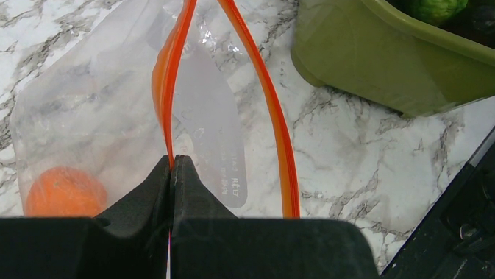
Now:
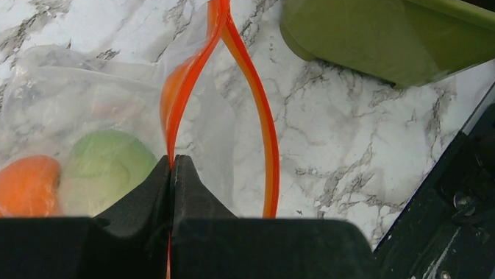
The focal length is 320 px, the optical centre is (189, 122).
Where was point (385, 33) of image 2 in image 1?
[393, 65]
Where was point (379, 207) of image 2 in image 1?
[384, 235]
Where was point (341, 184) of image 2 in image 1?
[346, 209]
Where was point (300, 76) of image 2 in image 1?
[309, 102]
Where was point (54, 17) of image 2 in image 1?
[76, 35]
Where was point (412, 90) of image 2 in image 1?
[420, 120]
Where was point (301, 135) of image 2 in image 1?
[308, 159]
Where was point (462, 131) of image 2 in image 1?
[469, 162]
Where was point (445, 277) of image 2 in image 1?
out of view
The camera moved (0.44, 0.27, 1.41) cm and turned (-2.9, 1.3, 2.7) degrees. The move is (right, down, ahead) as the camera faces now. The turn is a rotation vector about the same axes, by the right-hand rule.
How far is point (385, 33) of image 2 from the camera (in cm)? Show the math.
Same point in image 1: (393, 65)
Lens distortion: small
Corrected for the turn = (393, 65) rotated by (2.9, -1.3, -2.7) degrees = (382, 40)
Parallax in y = 40 - 33 = 7 px, too small to triangulate
Estimated depth ≈ 33.1 cm
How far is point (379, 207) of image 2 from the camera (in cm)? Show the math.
Same point in image 1: (384, 235)
Lens distortion: small
Corrected for the turn = (384, 235) rotated by (2.9, -1.3, -2.7) degrees = (376, 207)
Parallax in x = 376 - 379 = -3 px, too small to triangulate
Estimated depth ≈ 38.6 cm
